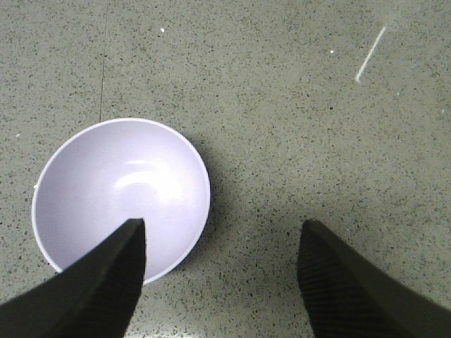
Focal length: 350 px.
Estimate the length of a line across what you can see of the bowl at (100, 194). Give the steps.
Real span ≈ 13.7 cm
Edge pixels: (34, 185), (209, 211)
Span in pixels = √((209 - 34)² + (211 - 185)²) = 177 px
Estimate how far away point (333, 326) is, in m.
0.089
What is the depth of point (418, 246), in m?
0.310
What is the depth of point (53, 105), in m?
0.362
